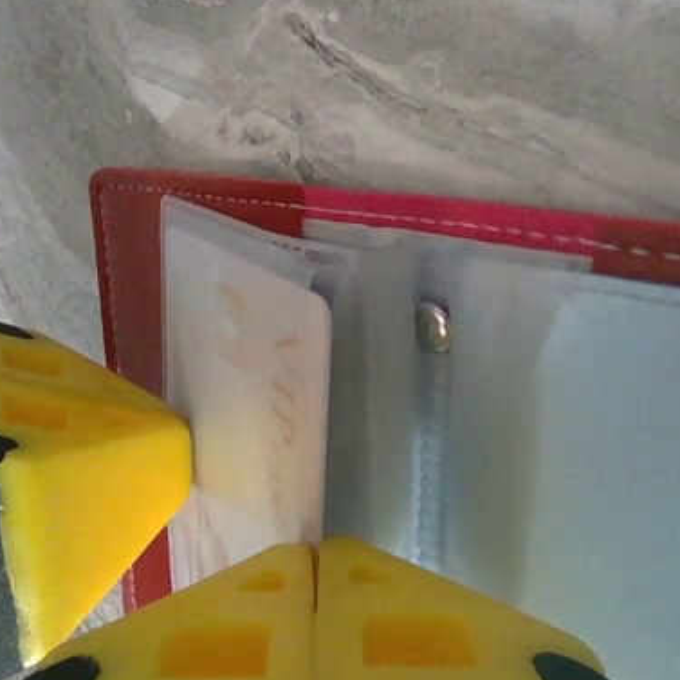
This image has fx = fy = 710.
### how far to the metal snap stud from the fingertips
3.7 centimetres

